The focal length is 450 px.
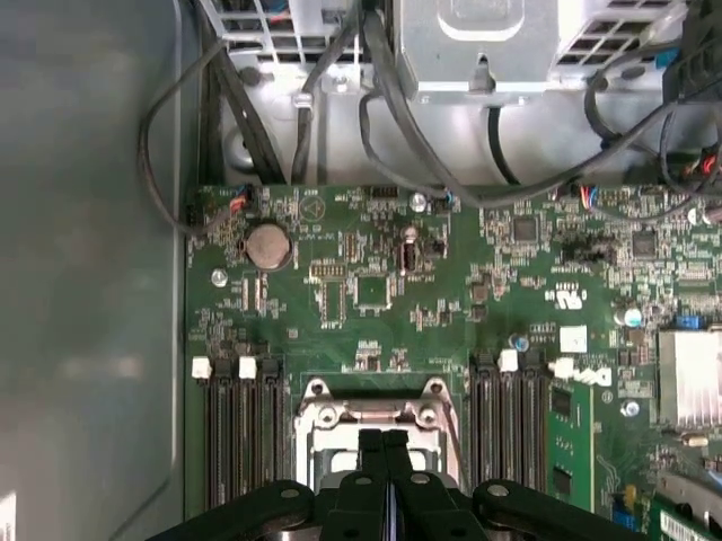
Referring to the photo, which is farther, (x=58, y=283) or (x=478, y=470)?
(x=478, y=470)

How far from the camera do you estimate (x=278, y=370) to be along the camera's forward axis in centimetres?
20.2

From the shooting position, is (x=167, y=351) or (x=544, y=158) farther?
(x=544, y=158)

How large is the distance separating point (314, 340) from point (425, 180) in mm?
96

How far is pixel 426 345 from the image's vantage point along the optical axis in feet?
0.69

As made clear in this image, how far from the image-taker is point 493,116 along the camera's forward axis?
22.1cm

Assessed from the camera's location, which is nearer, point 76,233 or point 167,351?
point 76,233

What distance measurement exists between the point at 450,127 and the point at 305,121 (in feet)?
0.24

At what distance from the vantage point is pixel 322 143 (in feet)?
0.76

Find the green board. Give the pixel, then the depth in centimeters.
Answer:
(372, 293), 21.3 centimeters

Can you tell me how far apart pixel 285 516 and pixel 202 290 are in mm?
136

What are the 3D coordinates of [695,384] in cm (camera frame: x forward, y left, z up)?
(20.1, -15.3, -5.0)

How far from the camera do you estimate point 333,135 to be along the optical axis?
230mm

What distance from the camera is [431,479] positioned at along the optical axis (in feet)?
0.37

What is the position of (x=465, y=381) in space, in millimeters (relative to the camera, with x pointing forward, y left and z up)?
(211, -51, -50)

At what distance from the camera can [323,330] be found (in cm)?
21.2

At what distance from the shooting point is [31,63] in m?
0.11

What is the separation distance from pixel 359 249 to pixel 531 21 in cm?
11.5
